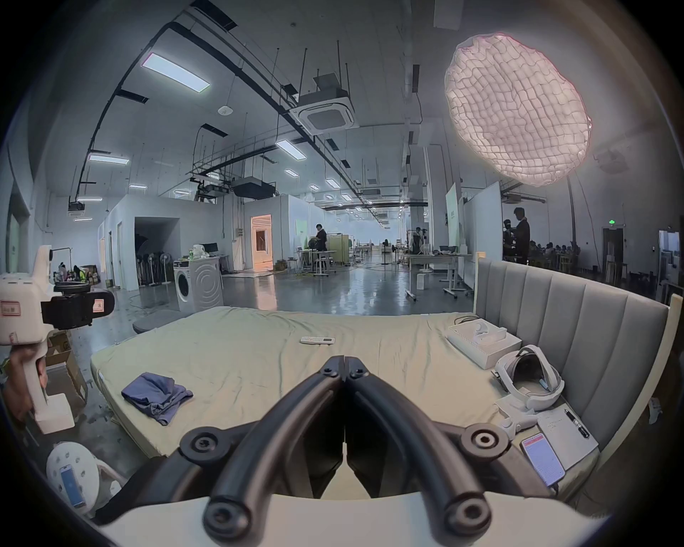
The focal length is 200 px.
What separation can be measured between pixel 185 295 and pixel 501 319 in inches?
139.15

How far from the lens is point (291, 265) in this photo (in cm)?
720.8

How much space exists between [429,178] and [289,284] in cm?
522.5

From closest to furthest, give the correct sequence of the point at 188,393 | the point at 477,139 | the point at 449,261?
the point at 188,393
the point at 477,139
the point at 449,261

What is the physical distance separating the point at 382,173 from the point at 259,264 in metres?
6.068

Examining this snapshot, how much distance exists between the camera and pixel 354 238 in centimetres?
735.6

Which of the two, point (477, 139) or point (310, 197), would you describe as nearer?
point (477, 139)

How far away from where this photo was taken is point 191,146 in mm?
4673

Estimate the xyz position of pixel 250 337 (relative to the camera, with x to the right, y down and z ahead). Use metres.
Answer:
(-0.468, 0.326, 0.942)

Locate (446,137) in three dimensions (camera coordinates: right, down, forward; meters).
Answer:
(3.417, -4.479, 5.093)

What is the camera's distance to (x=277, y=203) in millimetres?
7354

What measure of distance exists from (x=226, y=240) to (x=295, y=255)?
297.1cm

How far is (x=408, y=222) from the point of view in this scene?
267.57 inches

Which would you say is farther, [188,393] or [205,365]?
[205,365]

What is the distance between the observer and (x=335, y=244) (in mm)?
7146

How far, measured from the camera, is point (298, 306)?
324.7 centimetres

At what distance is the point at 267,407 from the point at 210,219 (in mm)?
8453

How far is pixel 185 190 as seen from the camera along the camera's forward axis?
5865mm

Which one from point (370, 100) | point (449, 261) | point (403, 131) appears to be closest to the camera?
point (449, 261)

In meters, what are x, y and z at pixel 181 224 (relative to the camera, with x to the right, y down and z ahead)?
(-5.610, -1.743, 5.534)

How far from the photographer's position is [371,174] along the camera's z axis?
291.03 inches

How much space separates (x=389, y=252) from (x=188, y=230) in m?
7.245

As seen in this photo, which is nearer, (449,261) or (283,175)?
(449,261)
